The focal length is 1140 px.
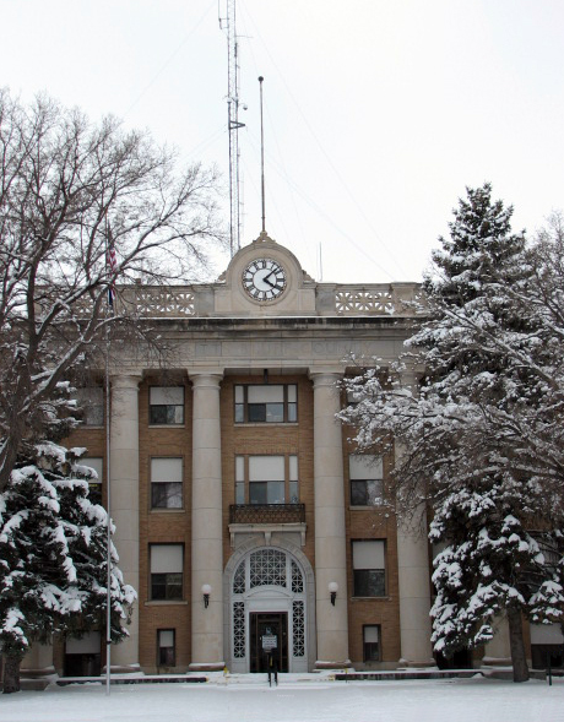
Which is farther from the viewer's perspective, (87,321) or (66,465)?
(66,465)

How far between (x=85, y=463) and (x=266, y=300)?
28.9 ft

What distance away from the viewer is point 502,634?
38437mm

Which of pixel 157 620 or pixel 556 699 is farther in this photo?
pixel 157 620

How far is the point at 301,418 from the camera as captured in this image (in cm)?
4182

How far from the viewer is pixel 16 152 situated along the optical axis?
79.3 feet

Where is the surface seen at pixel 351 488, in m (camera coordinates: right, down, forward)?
(2.52, 4.64, 41.50)

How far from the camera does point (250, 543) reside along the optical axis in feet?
133

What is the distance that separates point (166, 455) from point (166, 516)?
2.22 meters

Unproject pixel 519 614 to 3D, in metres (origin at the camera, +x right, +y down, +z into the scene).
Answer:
(7.01, 7.50, 33.71)

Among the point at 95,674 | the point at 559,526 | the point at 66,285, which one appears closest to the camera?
the point at 66,285

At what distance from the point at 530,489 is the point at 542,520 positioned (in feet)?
16.2

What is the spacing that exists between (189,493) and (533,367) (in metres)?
18.9

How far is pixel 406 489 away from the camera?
98.9 feet

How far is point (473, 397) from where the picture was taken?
1057 inches

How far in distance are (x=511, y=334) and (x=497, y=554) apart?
6.71 m

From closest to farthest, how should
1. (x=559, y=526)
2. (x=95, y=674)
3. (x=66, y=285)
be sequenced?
(x=66, y=285) < (x=559, y=526) < (x=95, y=674)

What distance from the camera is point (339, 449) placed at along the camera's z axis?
40.5m

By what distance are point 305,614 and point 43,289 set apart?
1854 cm

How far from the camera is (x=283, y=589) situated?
132 feet

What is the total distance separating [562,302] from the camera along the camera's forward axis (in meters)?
26.0

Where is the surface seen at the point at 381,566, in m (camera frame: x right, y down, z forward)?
(3.58, 7.38, 40.85)

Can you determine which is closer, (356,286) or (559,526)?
(559,526)
